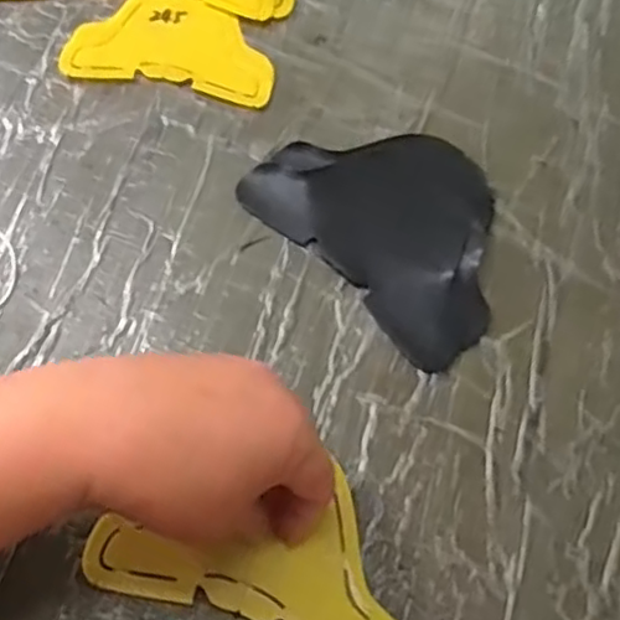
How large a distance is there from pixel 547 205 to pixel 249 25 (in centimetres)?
20.2

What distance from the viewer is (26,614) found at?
33.3cm

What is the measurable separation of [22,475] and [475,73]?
0.36 meters

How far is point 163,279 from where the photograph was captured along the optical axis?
15.46 inches

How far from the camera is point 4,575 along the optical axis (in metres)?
0.34

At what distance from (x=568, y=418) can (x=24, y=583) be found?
0.27m

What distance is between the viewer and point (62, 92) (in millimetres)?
415

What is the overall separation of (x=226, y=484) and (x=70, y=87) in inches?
10.15

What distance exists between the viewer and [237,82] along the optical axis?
433 millimetres

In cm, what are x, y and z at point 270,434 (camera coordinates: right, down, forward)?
(-1.7, 4.6, 29.7)

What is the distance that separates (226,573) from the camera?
1.159ft

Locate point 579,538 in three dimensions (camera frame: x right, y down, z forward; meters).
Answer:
(0.118, 0.100, 0.391)

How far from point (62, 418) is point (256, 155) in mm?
215

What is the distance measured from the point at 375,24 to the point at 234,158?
134mm

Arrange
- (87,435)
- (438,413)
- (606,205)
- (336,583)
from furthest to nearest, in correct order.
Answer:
(606,205), (438,413), (336,583), (87,435)

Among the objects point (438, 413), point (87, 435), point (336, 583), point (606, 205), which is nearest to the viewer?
point (87, 435)

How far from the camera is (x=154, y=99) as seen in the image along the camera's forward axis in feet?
1.39

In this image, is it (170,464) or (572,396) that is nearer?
(170,464)

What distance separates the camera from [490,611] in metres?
0.37

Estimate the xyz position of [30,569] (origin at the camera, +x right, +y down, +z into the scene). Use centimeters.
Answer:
(-12.8, 11.7, 33.9)

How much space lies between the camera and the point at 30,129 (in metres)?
0.40

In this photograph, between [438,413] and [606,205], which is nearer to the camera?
[438,413]
